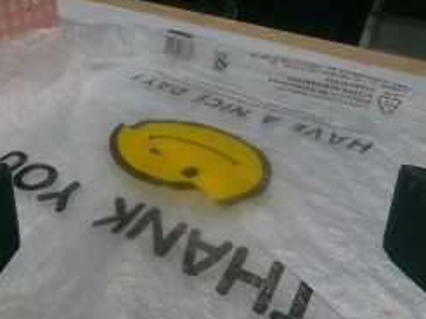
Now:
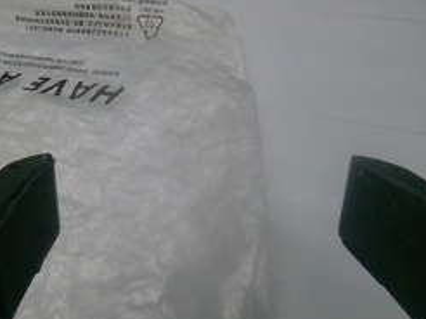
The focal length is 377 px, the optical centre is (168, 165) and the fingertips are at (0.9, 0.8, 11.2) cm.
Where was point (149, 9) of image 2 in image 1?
[390, 93]
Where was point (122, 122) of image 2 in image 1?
[379, 167]
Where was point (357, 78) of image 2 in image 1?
out of view
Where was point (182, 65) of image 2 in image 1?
[421, 137]
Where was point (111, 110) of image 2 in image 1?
[367, 157]
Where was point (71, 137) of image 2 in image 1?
[341, 170]
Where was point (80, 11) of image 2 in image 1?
[328, 84]
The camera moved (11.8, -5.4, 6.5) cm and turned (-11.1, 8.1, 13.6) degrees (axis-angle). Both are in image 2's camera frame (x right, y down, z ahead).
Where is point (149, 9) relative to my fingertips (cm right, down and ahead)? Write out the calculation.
In image 1: (390, 93)
Lens distortion: small
Corrected for the turn = (390, 93) rotated by (11.1, -8.1, -13.6) degrees = (305, -24)
Disparity in x = 305 - 149 = 156 px
Pixels from centre = 305 - 168 = 137 px
Depth = (focal length * move right - pixels from centre * move ahead) / disparity = (377 * 11.8 - 137 * 6.5) / 156 = (4448.6 - 890.5) / 156 = 3558.1 / 156 = 22.8 cm
Right of the camera = (x - centre x) * depth / focal length = (149 - 168) * 22.8 / 377 = -1.1 cm
Down from the camera = (y - centre y) * depth / focal length = (9 - 165) * 22.8 / 377 = -9.4 cm
Offset = (right, down, depth) - fingertips = (-1.1, -9.4, 22.8) - (0.9, 0.8, 11.2) = (-2.0, -10.2, 11.6) cm
Between the fingers? no
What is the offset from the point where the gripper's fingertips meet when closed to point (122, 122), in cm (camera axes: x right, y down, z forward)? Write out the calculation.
In image 1: (379, 167)
Lens distortion: small
Corrected for the turn = (379, 167) rotated by (11.1, -8.1, -13.6) degrees = (305, 54)
Disparity in x = 305 - 122 = 183 px
Pixels from centre = 305 - 168 = 137 px
Depth = (focal length * move right - pixels from centre * move ahead) / disparity = (377 * 11.8 - 137 * 6.5) / 183 = (4448.6 - 890.5) / 183 = 3558.1 / 183 = 19.4 cm
Right of the camera = (x - centre x) * depth / focal length = (122 - 168) * 19.4 / 377 = -2.4 cm
Down from the camera = (y - centre y) * depth / focal length = (122 - 165) * 19.4 / 377 = -2.2 cm
Offset = (right, down, depth) - fingertips = (-2.4, -2.2, 19.4) - (0.9, 0.8, 11.2) = (-3.3, -3.0, 8.2) cm
Between the fingers? no
